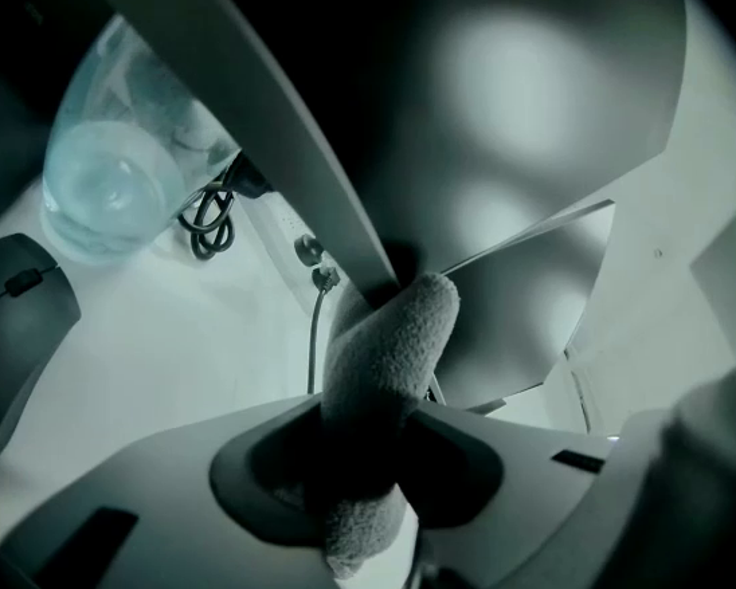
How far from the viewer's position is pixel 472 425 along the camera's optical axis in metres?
0.070

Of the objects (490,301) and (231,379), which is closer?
(231,379)

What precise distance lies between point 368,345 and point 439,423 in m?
0.045

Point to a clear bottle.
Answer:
[105,172]

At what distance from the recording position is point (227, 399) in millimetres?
115

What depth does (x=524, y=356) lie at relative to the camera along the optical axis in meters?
0.358

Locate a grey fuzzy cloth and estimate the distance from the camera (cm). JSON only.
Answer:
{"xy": [380, 357], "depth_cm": 7.7}

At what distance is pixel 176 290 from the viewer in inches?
4.27

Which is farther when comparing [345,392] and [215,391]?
[215,391]

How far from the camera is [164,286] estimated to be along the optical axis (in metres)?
0.100

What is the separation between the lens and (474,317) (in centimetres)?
26.8

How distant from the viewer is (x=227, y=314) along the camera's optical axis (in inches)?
5.75

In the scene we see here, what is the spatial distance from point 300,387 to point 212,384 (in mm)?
97

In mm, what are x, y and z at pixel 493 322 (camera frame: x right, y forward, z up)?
(188, 279, -41)

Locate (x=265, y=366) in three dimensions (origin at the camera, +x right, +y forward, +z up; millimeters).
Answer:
(-90, 160, -65)

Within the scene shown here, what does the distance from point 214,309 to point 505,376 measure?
0.551 meters

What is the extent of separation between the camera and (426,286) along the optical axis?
9.0 centimetres

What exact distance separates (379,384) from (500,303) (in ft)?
0.832

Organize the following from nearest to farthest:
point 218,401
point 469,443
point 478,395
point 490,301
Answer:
1. point 469,443
2. point 218,401
3. point 490,301
4. point 478,395
